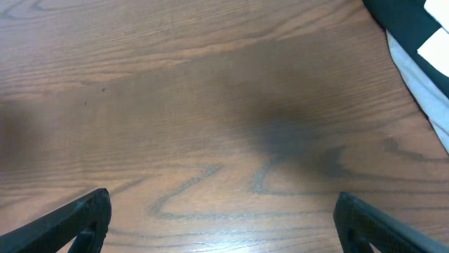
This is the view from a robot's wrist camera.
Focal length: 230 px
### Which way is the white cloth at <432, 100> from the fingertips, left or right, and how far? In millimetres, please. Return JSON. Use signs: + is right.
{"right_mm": 246}

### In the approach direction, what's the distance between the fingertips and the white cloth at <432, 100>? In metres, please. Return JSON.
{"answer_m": 0.184}

